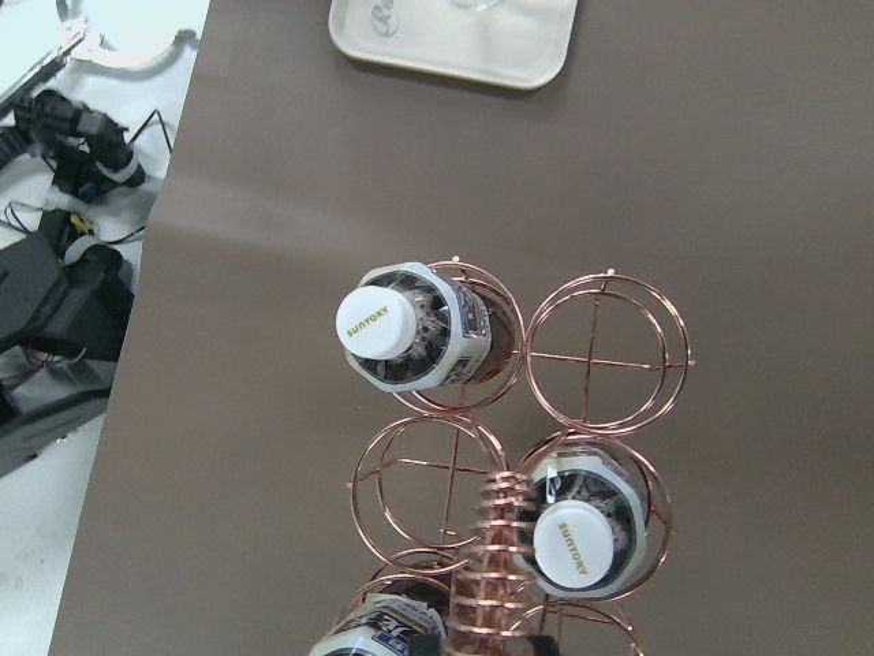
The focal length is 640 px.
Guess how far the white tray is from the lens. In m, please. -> 0.570 m
